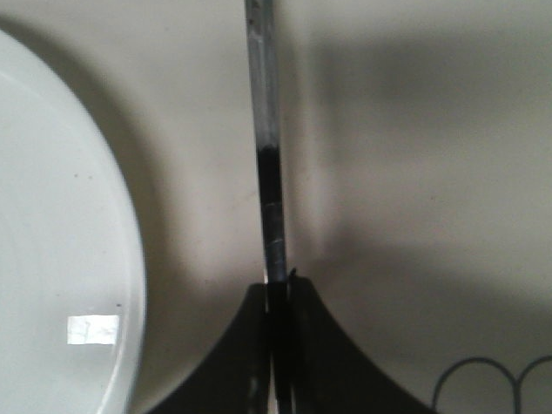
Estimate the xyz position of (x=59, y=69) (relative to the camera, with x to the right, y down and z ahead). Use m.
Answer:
(-0.073, -0.046, 0.144)

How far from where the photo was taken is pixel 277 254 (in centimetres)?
12.8

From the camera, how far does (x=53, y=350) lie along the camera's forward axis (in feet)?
0.451

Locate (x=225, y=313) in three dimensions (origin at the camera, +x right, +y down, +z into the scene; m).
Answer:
(-0.016, 0.034, 0.137)

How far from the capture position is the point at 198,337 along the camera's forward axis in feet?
0.451

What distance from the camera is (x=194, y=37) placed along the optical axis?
0.460ft

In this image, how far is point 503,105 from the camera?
0.132 m

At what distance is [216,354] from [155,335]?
0.217ft

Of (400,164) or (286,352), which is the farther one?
(400,164)

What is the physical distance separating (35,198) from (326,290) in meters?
0.098

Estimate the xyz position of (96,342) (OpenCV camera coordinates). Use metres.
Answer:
(-0.056, 0.042, 0.135)

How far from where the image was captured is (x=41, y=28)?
14.4 centimetres

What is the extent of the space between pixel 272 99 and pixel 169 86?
35 millimetres

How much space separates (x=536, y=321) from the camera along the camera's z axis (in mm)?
129

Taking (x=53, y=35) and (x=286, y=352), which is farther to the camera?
(x=53, y=35)

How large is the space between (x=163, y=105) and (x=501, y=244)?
0.114 metres

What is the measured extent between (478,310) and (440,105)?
63 millimetres

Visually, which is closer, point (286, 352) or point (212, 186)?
point (286, 352)

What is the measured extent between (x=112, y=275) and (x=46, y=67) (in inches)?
2.64

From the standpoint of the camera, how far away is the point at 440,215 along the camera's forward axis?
0.132 metres

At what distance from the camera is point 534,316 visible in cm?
12.9
